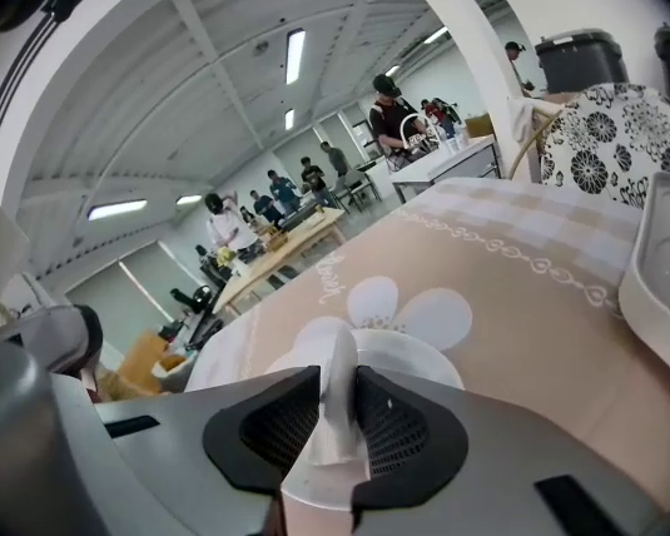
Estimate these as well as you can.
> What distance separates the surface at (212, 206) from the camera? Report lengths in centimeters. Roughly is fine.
I'd estimate 178 centimeters.
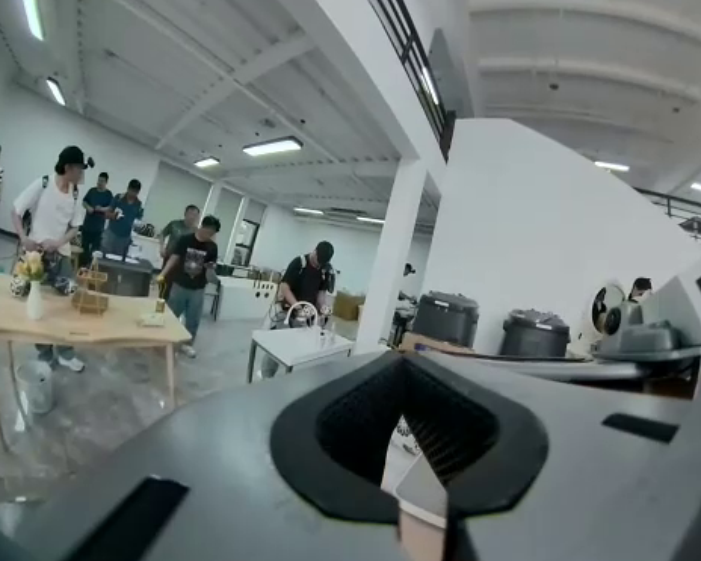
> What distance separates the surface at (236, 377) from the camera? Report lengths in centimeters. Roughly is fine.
I'd estimate 232 centimeters.
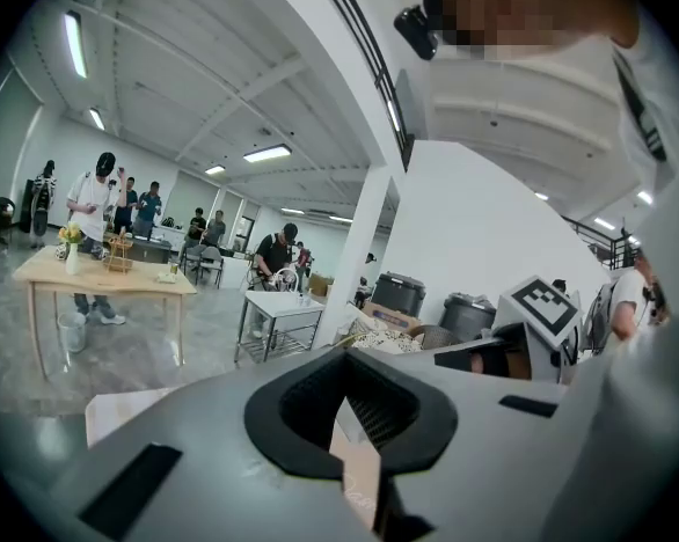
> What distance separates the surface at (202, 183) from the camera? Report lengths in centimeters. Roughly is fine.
I'd estimate 400 centimeters.
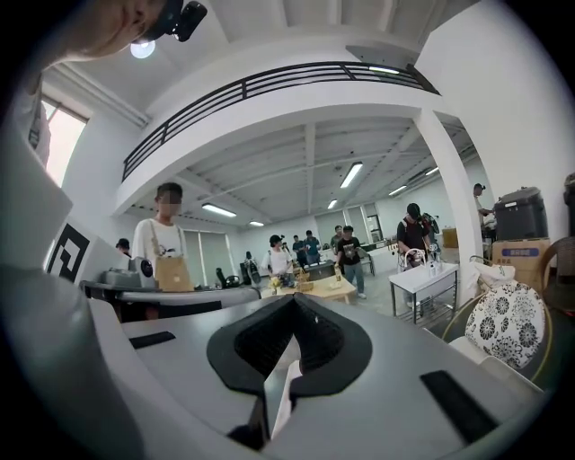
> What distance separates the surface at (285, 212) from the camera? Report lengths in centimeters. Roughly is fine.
I'd estimate 447 centimeters.
